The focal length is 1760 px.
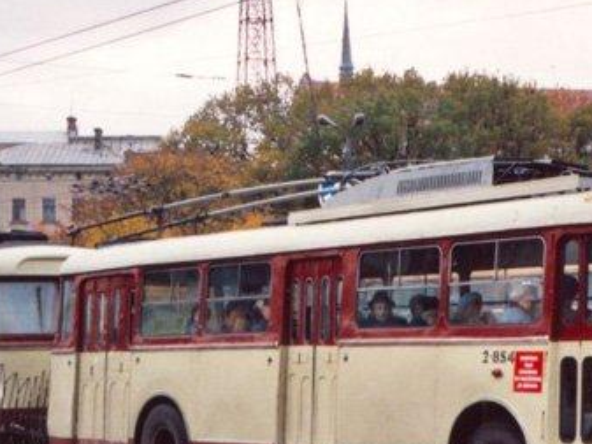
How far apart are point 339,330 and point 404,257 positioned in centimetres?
118

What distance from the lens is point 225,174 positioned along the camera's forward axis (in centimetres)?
7999

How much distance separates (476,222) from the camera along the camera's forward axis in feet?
48.8

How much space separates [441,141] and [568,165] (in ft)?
181

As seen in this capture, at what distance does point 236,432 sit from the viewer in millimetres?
17880

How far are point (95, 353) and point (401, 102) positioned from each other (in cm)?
5154

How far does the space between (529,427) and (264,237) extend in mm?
4895

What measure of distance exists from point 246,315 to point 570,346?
5126 mm

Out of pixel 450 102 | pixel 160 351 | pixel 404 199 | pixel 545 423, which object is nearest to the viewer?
pixel 545 423

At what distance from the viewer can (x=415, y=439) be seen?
1528 centimetres

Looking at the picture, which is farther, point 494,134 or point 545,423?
point 494,134

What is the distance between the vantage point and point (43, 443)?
2403 centimetres

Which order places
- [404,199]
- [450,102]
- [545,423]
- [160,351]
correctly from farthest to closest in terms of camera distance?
[450,102]
[160,351]
[404,199]
[545,423]

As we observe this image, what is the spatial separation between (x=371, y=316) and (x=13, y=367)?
374 inches

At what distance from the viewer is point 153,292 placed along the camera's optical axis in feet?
65.4

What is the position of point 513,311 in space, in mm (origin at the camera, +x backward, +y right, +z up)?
(-14326, 1783, -733)

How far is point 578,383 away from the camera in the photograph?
1350 cm

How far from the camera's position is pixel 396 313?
622 inches

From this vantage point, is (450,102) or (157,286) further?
(450,102)

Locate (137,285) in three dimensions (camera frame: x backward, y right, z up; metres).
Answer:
(-20.31, -1.82, -0.73)

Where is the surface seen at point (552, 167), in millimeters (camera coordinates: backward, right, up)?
(-16032, 2349, 500)

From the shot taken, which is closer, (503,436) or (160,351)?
(503,436)

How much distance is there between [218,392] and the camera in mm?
18226
